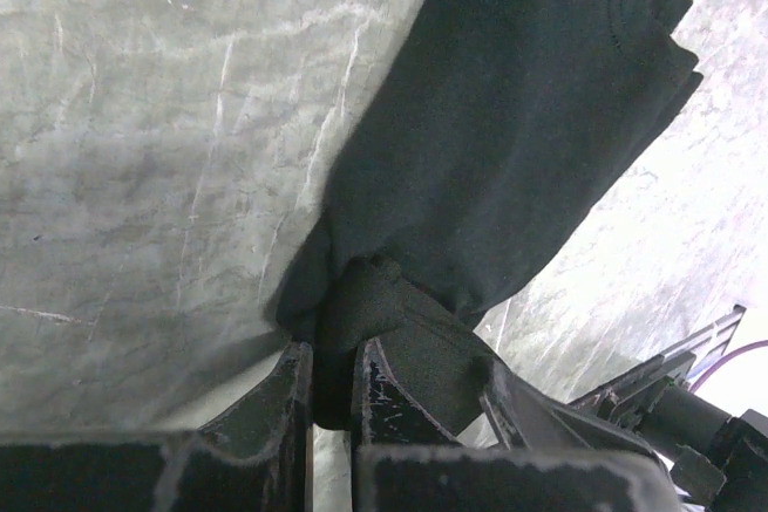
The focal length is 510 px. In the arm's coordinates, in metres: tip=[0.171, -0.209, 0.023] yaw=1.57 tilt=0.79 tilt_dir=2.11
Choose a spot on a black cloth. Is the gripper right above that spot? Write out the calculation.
Black cloth: pixel (534, 90)
Going straight down, the gripper lands at: (312, 322)
Offset right in the image ~ 0.091 m
Offset up in the image ~ 0.061 m
Image right, in the arm's axes = (cos(yaw), sin(yaw)) = (cos(1.57), sin(1.57)) = (0.001, 1.000)
Image up, in the arm's axes = (-sin(yaw), cos(yaw)) = (-1.000, 0.001)
Move = offset right * image right + offset up * image up = 0.091 * (0.001, 1.000) + 0.061 * (-1.000, 0.001) = (-0.061, 0.091) m
Target = tip + move = (0.171, -0.209) + (-0.061, 0.091) = (0.110, -0.118) m
Distance to move = sqrt((-0.061)**2 + 0.091**2) = 0.110 m
Lined up (within 0.02 m)? 0.110 >= 0.02, so no
